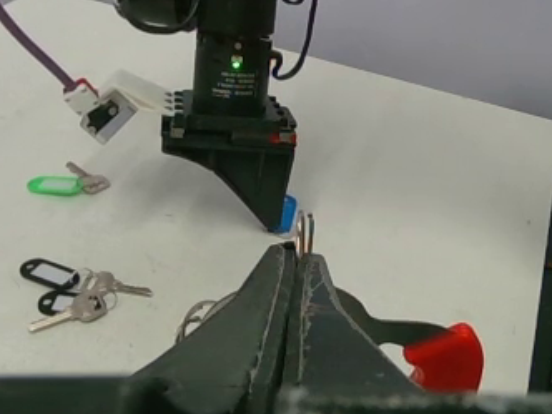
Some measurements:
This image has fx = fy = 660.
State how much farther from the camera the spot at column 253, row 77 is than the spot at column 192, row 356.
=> Approx. 39.2 centimetres.
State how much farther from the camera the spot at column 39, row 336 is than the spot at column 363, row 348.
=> Approx. 37.7 centimetres.
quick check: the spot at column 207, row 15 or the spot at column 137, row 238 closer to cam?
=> The spot at column 207, row 15.
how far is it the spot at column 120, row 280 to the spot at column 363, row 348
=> Approx. 44.2 centimetres.
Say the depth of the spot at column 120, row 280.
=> Approx. 51.1 centimetres.
